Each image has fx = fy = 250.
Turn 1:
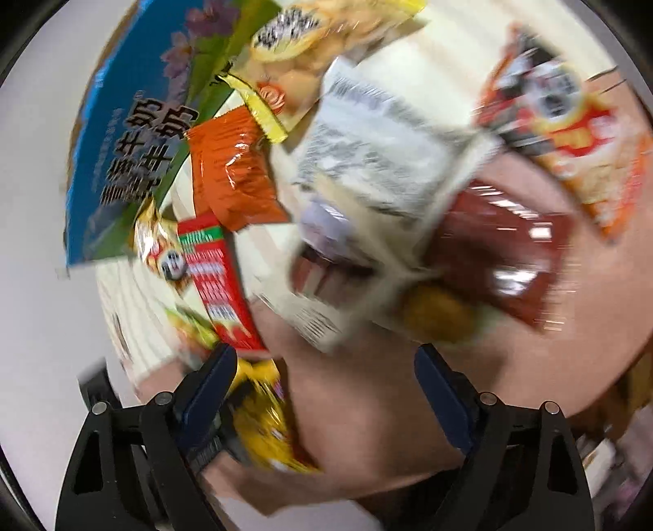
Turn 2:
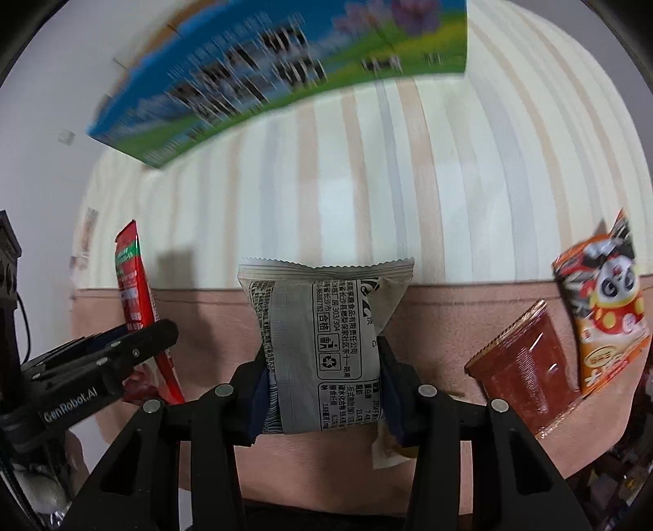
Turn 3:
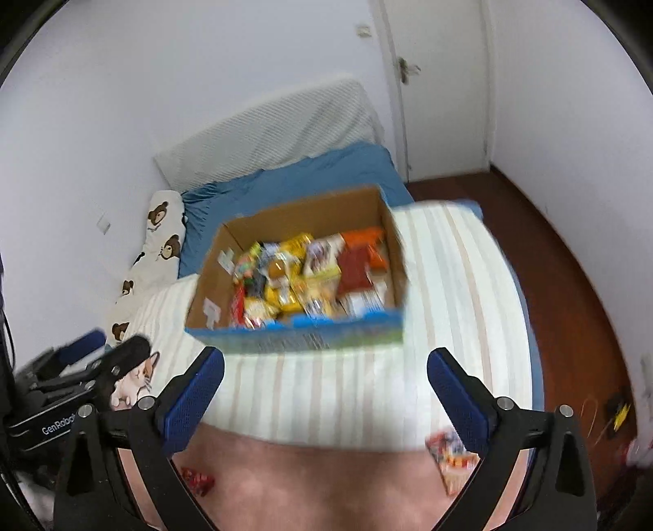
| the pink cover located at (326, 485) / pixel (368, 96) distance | 198 cm |
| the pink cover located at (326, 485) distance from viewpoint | 30 cm |
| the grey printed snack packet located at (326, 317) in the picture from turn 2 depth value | 10 cm |
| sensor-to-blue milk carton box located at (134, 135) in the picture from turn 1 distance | 14 cm |
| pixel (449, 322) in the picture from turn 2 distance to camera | 17 cm |
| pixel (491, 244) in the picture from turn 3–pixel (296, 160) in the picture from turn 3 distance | 159 cm |
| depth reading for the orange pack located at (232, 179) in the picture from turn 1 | 16 cm |
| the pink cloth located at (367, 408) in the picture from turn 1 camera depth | 17 cm |
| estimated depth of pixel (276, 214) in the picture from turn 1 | 17 cm |
